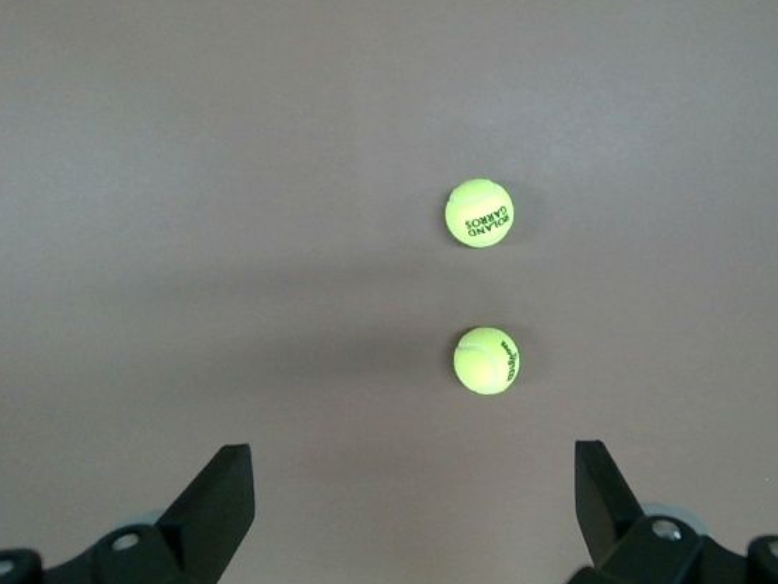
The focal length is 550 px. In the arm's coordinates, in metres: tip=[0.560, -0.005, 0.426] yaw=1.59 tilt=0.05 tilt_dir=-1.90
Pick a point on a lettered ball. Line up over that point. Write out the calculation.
Lettered ball: at (480, 212)
Where the gripper would land: (456, 269)
Offset right in the picture ≈ 0.024 m
Offset up in the picture ≈ 0.062 m
Picture right, in the arm's axes = (cos(yaw), sin(yaw)) = (cos(1.59), sin(1.59)) = (-0.019, 1.000)
Picture up, in the arm's axes = (-sin(yaw), cos(yaw)) = (-1.000, -0.019)
Move = offset right × picture right + offset up × picture up = 0.024 × (-0.019, 1.000) + 0.062 × (-1.000, -0.019) = (-0.062, 0.023) m
New position = tip + move = (0.560, -0.005) + (-0.062, 0.023) = (0.498, 0.018) m
Distance to move = √((-0.062)² + 0.023²) = 0.066 m
Lined up to begin with (within 0.02 m)? 0.066 ≥ 0.02, so no
